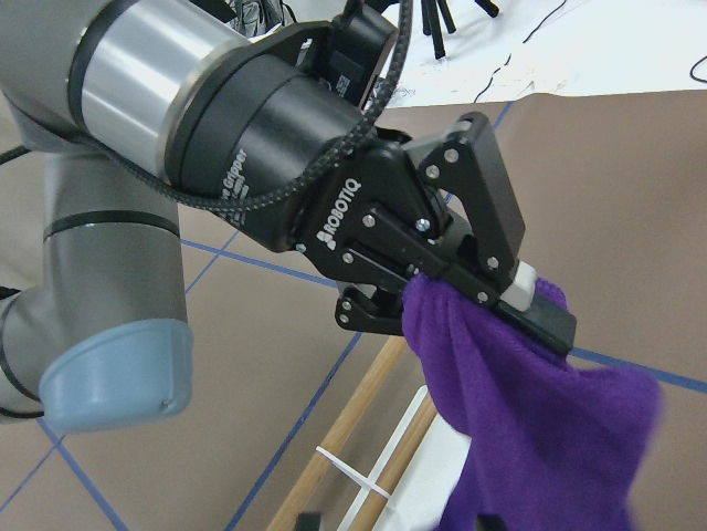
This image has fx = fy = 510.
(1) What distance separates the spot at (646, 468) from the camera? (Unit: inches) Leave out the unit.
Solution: 15.8
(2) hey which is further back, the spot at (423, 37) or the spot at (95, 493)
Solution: spot at (423, 37)
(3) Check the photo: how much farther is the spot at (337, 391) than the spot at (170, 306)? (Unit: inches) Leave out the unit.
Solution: 13.5
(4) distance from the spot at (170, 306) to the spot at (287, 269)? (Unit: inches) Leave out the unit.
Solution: 21.6
